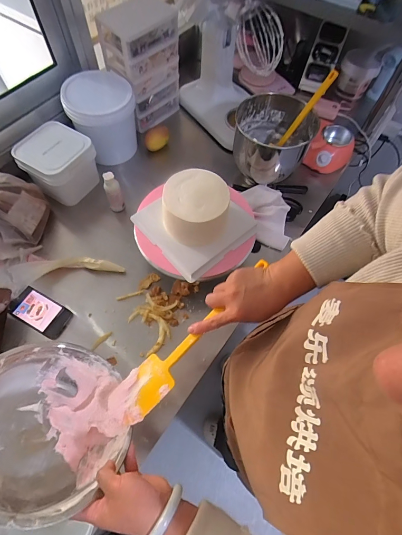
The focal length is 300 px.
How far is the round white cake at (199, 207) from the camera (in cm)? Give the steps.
Endpoints: (197, 168), (197, 247)
Actual size ≈ 17.7 cm
Size in pixels = 247 - 168 = 79 px
Depth = focal length × actual size / size in pixels = 300 × 17.7 / 79 = 67.2 cm
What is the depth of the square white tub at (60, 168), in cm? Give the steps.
Endpoints: (32, 132), (92, 190)
Actual size ≈ 24.0 cm
Size in pixels = √((92 - 32)² + (190 - 132)²) = 83 px
Depth = focal length × actual size / size in pixels = 300 × 24.0 / 83 = 86.7 cm
